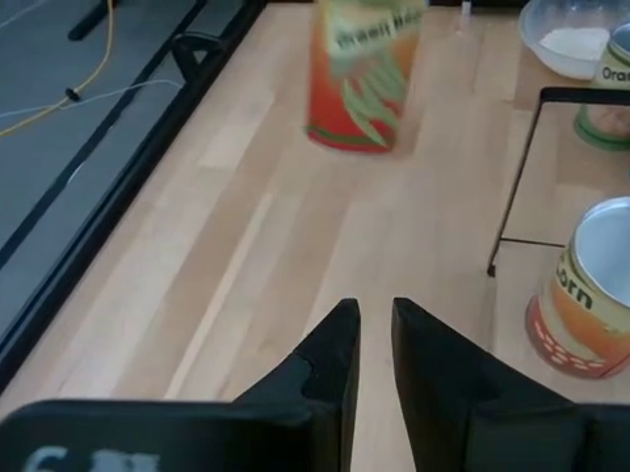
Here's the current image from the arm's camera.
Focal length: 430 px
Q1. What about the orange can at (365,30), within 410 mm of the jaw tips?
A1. Yep.

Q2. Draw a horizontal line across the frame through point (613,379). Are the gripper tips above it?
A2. Yep.

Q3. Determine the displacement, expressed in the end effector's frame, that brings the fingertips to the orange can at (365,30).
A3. Right by 7 mm, up by 85 mm, forward by 165 mm.

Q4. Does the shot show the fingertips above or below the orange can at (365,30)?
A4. Below.

